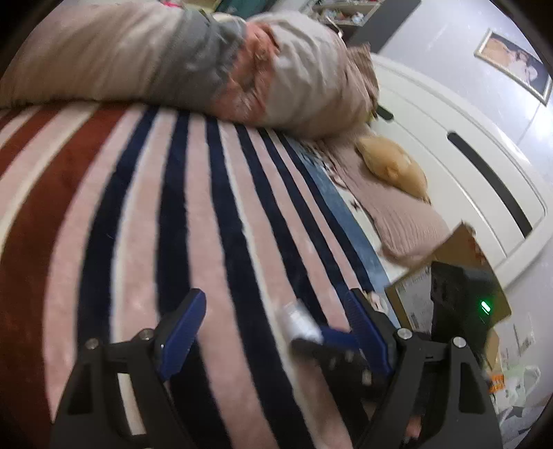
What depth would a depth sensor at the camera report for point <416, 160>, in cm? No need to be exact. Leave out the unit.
73
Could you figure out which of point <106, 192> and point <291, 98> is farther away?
point <291, 98>
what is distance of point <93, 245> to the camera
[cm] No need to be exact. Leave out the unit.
14
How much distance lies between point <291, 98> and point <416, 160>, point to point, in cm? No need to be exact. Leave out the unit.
65
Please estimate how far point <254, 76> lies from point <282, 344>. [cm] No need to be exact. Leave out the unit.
49
